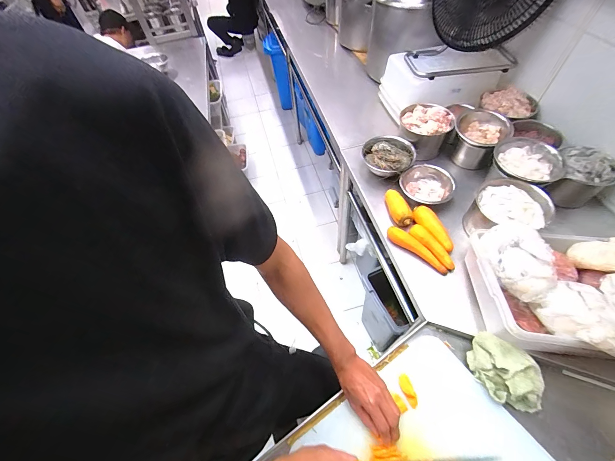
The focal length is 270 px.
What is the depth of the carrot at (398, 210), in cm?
81.7
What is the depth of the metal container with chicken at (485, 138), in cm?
91.6
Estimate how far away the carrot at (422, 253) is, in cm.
74.3
